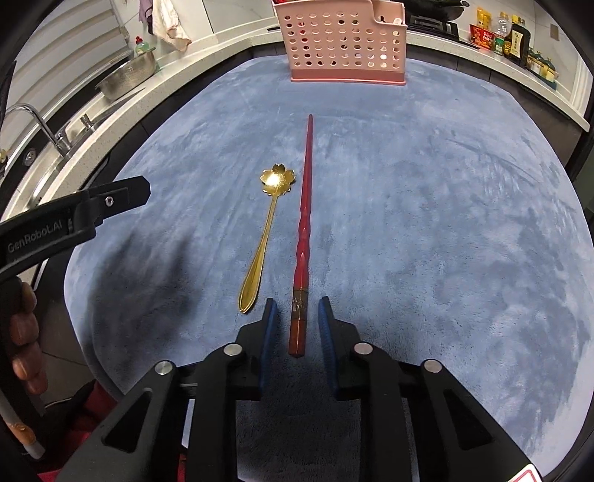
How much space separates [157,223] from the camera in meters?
0.192

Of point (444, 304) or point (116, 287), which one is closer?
point (444, 304)

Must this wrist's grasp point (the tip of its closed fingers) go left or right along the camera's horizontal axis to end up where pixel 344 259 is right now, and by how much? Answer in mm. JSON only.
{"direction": "right", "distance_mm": 28}

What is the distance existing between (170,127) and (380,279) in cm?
38.9

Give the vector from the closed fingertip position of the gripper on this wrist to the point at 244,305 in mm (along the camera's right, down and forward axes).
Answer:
(-35, -2, 9)

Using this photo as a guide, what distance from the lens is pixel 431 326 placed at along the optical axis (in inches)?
4.44

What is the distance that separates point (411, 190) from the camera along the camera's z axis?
6.33 inches

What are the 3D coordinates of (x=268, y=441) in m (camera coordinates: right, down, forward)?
(-0.017, 0.110, 0.096)

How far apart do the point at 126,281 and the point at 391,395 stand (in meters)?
0.218

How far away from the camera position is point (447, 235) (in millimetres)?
138

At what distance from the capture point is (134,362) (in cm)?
13.0

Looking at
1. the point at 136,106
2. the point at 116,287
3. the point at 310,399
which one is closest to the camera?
the point at 310,399

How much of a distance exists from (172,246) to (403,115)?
27.7 cm

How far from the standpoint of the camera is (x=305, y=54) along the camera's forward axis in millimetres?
254

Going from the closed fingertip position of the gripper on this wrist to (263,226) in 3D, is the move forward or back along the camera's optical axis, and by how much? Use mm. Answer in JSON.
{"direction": "forward", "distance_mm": 38}

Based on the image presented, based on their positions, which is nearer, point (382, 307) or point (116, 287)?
point (382, 307)

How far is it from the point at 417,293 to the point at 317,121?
0.201m

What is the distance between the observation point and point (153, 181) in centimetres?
23.1

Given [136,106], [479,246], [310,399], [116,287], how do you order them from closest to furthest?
[310,399] < [479,246] < [116,287] < [136,106]

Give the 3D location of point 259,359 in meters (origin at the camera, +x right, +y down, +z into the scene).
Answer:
(-0.014, 0.039, 0.075)

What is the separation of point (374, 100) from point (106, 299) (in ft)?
1.248

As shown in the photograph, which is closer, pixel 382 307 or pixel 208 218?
pixel 382 307

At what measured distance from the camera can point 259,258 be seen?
0.154m

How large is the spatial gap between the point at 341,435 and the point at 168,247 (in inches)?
7.45

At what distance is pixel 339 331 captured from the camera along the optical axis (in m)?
0.090

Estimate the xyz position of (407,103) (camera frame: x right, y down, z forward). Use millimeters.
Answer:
(140, -187, 227)

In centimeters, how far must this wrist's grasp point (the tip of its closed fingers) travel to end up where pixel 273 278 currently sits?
3.0
